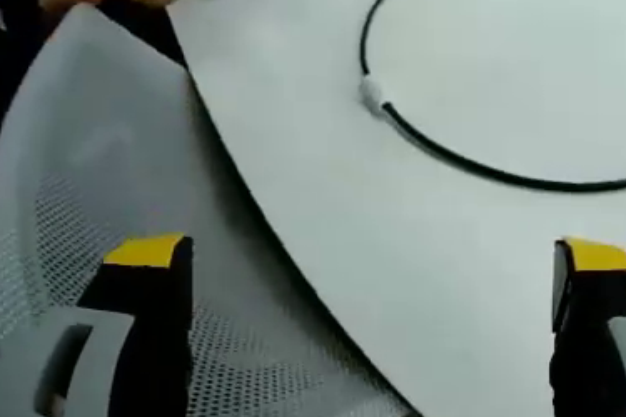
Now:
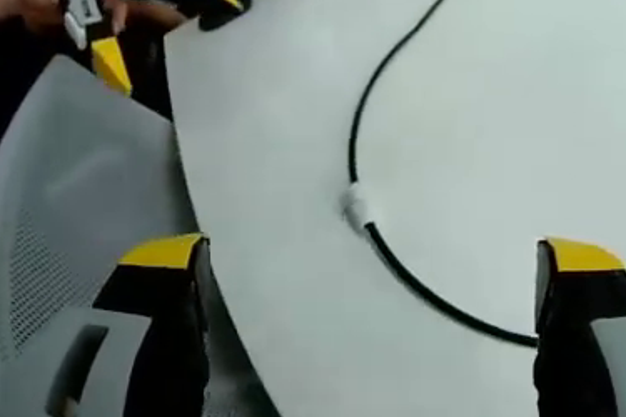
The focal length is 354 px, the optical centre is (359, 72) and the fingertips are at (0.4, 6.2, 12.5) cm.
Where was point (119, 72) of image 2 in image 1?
out of view
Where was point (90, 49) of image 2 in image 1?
out of view
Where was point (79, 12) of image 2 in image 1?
out of view
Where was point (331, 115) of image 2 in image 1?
[338, 36]
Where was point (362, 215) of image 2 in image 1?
[378, 98]
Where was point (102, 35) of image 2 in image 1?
out of view
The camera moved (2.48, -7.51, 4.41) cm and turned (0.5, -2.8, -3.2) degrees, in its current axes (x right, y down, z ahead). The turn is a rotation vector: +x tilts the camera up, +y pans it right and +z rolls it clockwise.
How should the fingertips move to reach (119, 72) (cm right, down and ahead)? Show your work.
Same point in image 1: out of view, so can't triangulate
Depth by eye ≈ 20.5 cm
Right of the camera ≈ -16.7 cm
Down from the camera ≈ 0.0 cm
Offset = (right, down, depth) − fingertips = (-16.7, 0.0, 20.5) − (0.4, 6.2, 12.5) = (-17.1, -6.2, 8.0) cm
Between the fingers? no
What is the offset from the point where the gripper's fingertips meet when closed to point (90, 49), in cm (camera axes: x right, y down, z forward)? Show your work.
Same point in image 1: out of view, so can't triangulate
Depth by eye ≈ 20.6 cm
Right of the camera ≈ -19.8 cm
Down from the camera ≈ -1.7 cm
Offset = (right, down, depth) − fingertips = (-19.8, -1.7, 20.6) − (0.4, 6.2, 12.5) = (-20.2, -7.9, 8.1) cm
Between the fingers? no
